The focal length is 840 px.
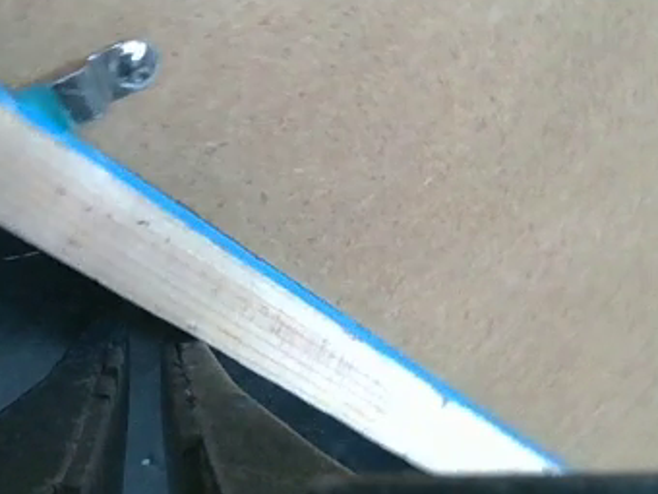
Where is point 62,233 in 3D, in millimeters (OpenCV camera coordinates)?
(-41, -2, 126)

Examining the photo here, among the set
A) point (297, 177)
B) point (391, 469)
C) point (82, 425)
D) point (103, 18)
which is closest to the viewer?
point (82, 425)

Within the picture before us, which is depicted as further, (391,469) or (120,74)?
(391,469)

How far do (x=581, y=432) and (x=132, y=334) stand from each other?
0.122 m

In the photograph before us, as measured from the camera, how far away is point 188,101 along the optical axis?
131 mm

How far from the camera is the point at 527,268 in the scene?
185mm

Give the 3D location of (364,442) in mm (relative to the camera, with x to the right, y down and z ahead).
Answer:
(7, 42, 186)

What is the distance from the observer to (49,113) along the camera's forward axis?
4.81 inches

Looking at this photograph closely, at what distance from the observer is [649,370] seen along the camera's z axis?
22.0 centimetres

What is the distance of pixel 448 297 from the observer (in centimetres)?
17.9

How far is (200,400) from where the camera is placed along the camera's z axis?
0.100 metres

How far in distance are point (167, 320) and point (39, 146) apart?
0.133 feet

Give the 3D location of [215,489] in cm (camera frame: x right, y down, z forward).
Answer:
(-1.0, 2.1, 7.3)

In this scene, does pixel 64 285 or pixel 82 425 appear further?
pixel 64 285

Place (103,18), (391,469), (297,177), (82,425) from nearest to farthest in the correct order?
(82,425), (103,18), (297,177), (391,469)

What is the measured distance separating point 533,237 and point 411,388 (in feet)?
0.129

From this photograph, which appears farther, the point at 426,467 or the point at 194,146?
the point at 426,467

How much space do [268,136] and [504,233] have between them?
59 mm

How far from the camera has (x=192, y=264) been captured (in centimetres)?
14.0

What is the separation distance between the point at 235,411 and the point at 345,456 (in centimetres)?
9.2

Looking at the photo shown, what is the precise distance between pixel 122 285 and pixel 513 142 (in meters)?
0.079

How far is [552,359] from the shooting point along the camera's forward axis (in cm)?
20.3

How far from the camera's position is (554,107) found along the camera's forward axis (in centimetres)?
16.6
